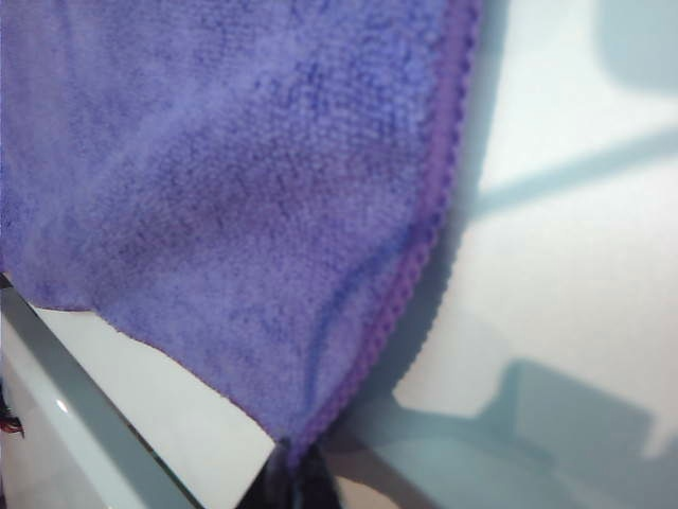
So which is further, the surface at (193, 393) or the surface at (244, 281)?
The surface at (193, 393), I'd say.
So how far away from us is the surface at (344, 415) in this picture?
Maybe 11 cm.
What is the direct line distance between the surface at (247, 382) and the surface at (442, 74)?
Around 9 cm.
Between the surface at (244, 281) and the surface at (344, 415), how far is it?
Best guess: 4 cm.
Which of these is closer to the viewer: the surface at (247, 382) or the surface at (396, 388)?
The surface at (396, 388) is closest.
The surface at (442, 74) is how far from the camera?
It's 7 cm away.
Distance of the surface at (193, 393) relative to the surface at (396, 388)?
Roughly 9 cm.
Tell me how far into the scene the surface at (402, 347) sits, measured from the camera.
It's 9 cm away.
